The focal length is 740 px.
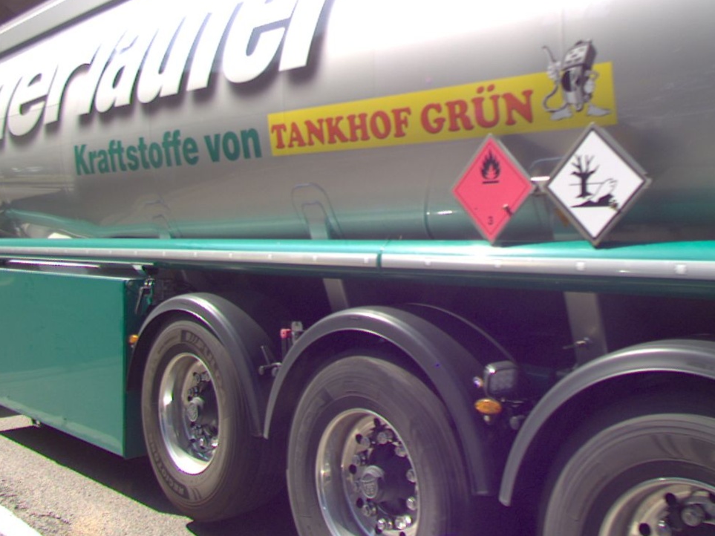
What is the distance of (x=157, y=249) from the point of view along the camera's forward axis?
4034mm

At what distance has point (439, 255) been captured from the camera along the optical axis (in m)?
2.52

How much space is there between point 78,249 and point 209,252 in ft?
5.44

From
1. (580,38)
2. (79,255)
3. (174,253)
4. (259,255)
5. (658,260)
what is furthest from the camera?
(79,255)

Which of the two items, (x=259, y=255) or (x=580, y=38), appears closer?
(x=580, y=38)

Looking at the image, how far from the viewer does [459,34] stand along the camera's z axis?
2568 mm

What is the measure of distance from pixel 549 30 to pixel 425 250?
2.80 feet

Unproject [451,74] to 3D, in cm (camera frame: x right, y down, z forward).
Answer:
(34, -67, 259)

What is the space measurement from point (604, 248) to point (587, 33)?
0.67 metres

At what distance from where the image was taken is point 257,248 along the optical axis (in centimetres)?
344

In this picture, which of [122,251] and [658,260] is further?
[122,251]

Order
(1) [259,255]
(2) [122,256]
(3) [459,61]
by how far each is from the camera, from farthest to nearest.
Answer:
(2) [122,256] → (1) [259,255] → (3) [459,61]

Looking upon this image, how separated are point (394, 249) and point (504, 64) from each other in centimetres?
78

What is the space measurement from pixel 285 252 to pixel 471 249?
0.98 m

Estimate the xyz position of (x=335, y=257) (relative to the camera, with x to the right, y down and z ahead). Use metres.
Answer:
(-0.08, -0.04, 2.93)

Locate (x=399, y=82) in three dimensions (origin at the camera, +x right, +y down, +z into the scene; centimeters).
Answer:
(17, -70, 281)

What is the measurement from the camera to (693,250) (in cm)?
189

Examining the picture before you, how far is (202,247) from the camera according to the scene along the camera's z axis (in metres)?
3.65

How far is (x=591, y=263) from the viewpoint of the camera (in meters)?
2.11

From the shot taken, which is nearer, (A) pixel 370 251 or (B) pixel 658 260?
(B) pixel 658 260

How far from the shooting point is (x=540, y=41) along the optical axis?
232cm

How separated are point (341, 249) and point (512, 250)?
32.3 inches

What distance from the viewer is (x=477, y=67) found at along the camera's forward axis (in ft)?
8.21
